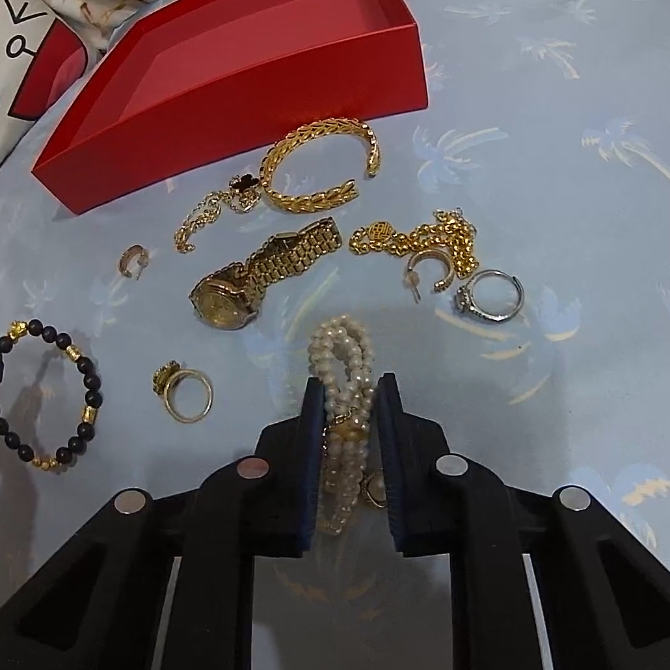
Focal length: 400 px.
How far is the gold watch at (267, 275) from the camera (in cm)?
15.6
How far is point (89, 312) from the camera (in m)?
0.178
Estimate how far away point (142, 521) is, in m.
0.060
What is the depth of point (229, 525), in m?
0.061
